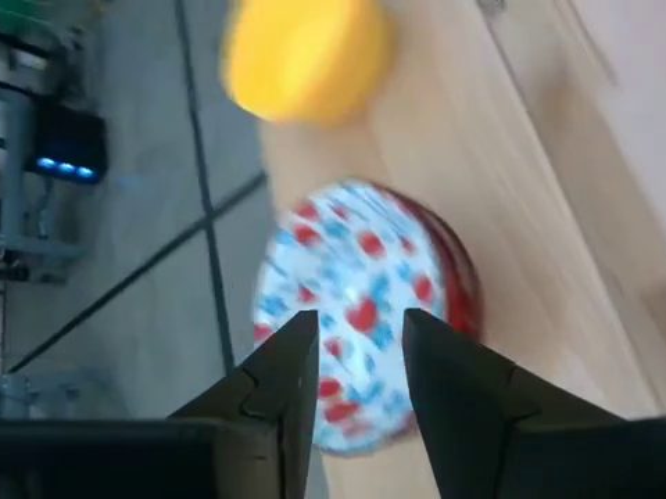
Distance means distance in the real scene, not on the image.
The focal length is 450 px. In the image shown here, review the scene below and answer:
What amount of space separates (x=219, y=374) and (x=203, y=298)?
372 mm

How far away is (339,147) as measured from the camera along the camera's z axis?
327mm

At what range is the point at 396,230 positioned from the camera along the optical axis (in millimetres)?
187

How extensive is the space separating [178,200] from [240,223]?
59.6 cm

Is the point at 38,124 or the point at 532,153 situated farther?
the point at 38,124

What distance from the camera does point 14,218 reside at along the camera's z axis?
2888mm

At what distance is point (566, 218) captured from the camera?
0.717ft

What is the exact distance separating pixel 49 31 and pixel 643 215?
14.569ft

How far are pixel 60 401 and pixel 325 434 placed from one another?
2977 mm

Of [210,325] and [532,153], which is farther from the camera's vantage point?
[210,325]

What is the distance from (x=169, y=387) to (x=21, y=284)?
2.723 m

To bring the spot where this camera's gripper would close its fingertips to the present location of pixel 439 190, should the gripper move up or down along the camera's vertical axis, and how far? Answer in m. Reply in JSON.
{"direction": "up", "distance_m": 0.055}

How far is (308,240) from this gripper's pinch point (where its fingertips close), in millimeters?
124

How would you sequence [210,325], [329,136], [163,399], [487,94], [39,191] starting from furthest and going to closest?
[39,191]
[163,399]
[210,325]
[329,136]
[487,94]

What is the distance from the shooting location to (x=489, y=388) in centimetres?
6.7

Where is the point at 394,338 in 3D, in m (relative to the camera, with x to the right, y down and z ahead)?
(0.028, 0.041, 0.205)

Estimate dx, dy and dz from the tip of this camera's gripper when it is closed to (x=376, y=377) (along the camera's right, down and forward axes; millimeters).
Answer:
(13, 40, 100)

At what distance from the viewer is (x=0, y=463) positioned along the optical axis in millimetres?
35

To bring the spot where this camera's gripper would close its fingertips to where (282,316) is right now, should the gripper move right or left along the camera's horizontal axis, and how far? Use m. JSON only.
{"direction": "left", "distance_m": 0.035}

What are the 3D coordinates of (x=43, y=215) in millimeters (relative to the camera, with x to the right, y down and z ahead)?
(-2223, -261, 3379)

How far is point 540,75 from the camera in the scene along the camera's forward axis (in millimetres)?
385

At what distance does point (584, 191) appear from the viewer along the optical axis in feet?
1.147

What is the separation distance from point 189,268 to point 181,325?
0.938 feet

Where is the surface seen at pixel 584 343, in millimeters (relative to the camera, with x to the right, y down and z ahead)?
(115, 43, 205)

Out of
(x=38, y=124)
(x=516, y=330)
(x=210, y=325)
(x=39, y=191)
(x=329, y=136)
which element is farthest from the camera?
(x=39, y=191)

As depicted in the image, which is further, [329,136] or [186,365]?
[186,365]

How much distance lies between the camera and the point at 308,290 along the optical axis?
0.238m
